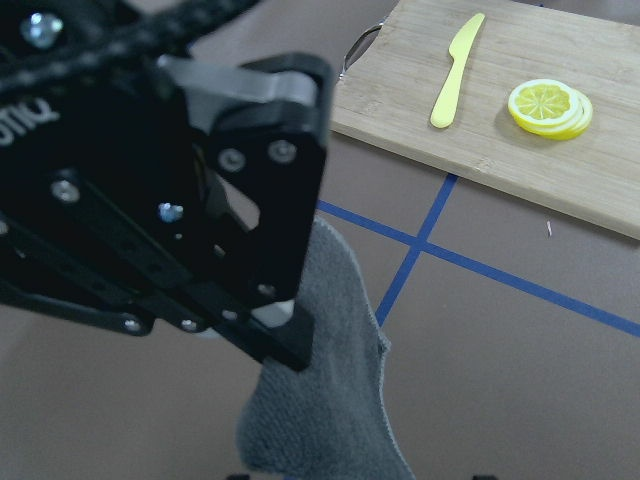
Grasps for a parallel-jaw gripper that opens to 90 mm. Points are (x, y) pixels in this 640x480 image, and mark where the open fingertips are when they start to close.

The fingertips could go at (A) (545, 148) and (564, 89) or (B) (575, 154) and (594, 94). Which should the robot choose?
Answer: A

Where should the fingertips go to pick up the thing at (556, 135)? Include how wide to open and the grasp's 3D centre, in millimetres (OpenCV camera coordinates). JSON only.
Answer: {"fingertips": [[499, 113], [596, 108]], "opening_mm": 85, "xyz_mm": [212, -120, 435]}

